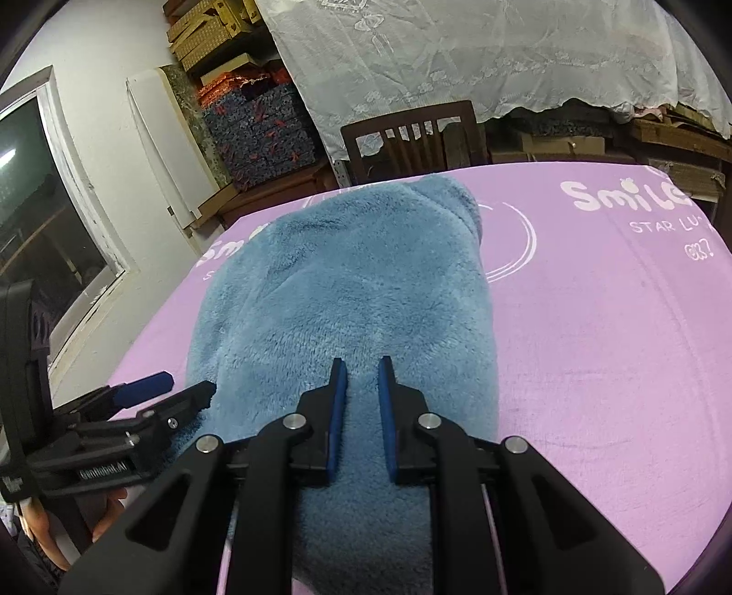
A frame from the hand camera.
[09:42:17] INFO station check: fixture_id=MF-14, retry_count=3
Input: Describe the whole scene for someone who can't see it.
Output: In an indoor room, black gripper jaws reach toward a fuzzy blue-grey fabric item in front of a pinkish-purple surface with white lettering. A second black gripper and part of a hand show at the left. Behind them are a wooden chair, stacked boxes, a pale draped covering and a window in a white wall.
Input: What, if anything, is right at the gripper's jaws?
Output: A soft, fuzzy blue-grey piece of fabric is at the jaws.
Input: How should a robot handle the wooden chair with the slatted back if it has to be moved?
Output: Grip it firmly by its solid frame and lift it rather than dragging it.
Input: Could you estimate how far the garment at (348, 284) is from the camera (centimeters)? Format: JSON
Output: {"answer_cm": 14}
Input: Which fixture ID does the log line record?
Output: The log line records fixture ID MF-14.
